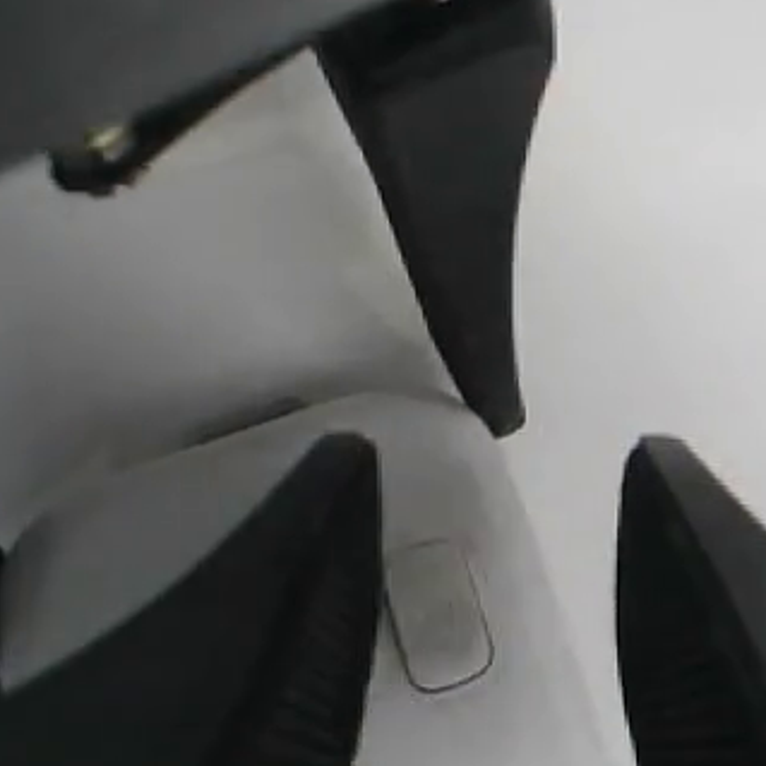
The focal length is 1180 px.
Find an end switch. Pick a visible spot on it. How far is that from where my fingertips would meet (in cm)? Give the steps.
Where the fingertips would meet: pixel (500, 580), depth ≈ 12.0 cm
End switch: pixel (440, 613), depth ≈ 15.6 cm
Ahead = object depth - fingertip depth = 15.6 - 12.0 = 3.6 cm
Right of the fingertips ≈ -0.7 cm
Down from the fingertips ≈ 1.4 cm
Total distance = √(ahead² + right² + down²) = √(3.6² + (-0.7)² + 1.4²) = 3.9 cm
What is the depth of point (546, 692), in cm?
15.3
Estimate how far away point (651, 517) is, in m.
0.099
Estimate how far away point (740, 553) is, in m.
0.091
